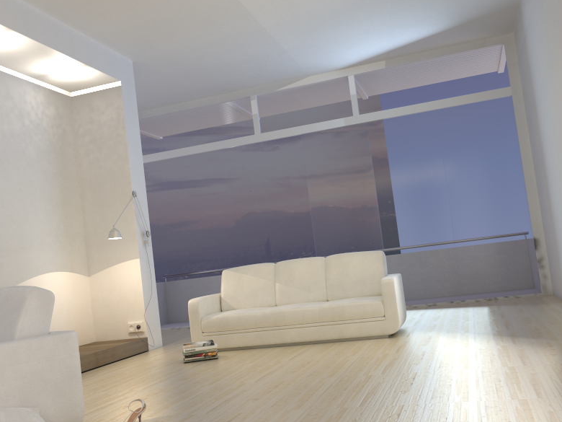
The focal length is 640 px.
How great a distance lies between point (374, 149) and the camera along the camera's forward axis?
369 inches

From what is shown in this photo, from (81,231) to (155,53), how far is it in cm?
237

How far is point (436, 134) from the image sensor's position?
9155mm

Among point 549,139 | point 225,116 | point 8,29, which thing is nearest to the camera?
point 8,29

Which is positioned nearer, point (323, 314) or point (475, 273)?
point (323, 314)

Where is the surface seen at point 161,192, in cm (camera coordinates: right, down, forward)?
(-266, -40, 1419)

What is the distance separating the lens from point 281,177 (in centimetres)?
1542

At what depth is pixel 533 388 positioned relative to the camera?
11.1ft

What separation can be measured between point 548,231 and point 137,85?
5.83 meters

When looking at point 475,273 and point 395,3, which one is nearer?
point 395,3

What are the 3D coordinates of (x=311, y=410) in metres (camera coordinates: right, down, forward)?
(0.16, 1.08, 3.44)

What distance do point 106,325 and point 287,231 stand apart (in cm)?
810

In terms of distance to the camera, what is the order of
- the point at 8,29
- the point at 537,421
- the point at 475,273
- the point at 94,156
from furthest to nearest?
the point at 475,273, the point at 94,156, the point at 8,29, the point at 537,421

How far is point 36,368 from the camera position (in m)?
3.15

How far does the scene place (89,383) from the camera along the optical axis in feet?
17.6

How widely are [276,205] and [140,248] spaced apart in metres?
7.92

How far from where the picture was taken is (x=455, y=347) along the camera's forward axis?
5071mm

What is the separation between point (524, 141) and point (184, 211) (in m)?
7.86

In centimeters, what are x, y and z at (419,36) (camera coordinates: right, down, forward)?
(182, -230, 853)

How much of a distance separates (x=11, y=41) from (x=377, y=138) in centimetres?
521

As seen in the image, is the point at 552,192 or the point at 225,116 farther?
the point at 225,116

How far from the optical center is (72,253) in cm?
740

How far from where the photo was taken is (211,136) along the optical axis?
48.7 ft
